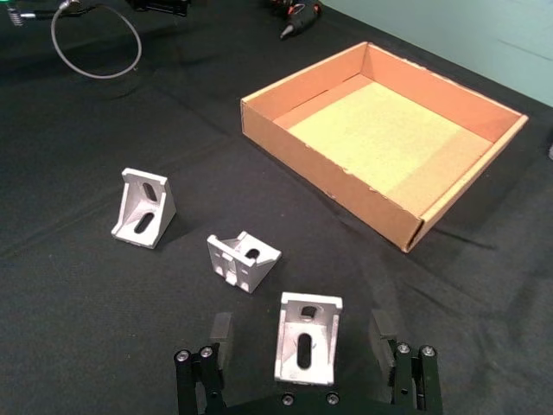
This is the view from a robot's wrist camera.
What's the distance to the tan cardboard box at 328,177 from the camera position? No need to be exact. 289 mm
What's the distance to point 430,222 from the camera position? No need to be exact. 260 mm
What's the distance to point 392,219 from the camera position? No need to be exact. 260 mm
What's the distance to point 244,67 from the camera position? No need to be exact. 440 mm
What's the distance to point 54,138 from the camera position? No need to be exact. 332 mm
